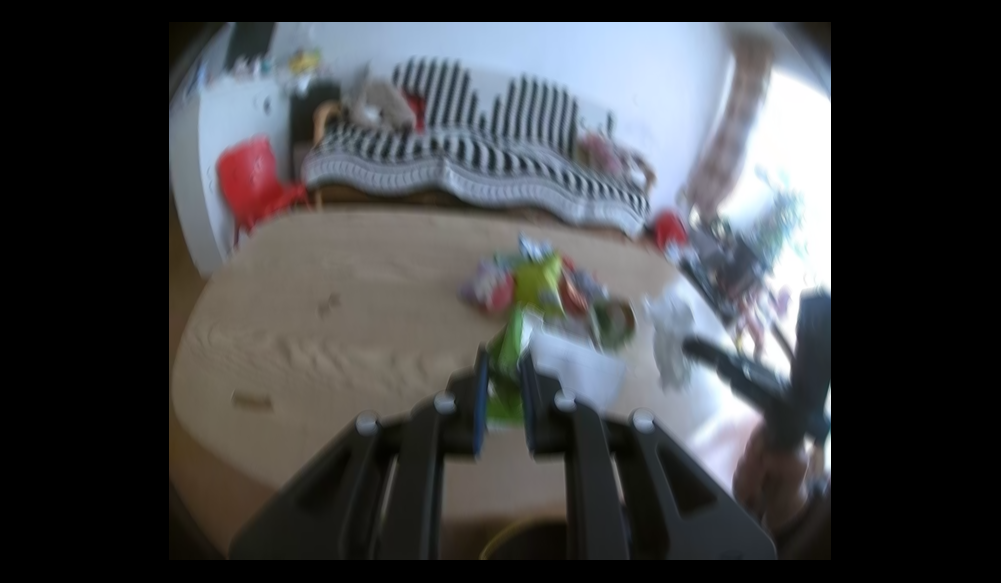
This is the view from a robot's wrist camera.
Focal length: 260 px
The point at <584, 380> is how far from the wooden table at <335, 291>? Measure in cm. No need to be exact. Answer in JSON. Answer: {"result_cm": 34}
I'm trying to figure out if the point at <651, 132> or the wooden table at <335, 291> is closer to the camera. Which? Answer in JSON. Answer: {"result": "wooden table at <335, 291>"}
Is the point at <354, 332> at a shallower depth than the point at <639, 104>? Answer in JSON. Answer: {"result": true}
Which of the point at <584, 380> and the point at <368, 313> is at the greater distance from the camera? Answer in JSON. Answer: {"result": "point at <368, 313>"}
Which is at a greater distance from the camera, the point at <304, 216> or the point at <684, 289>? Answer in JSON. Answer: {"result": "point at <684, 289>"}
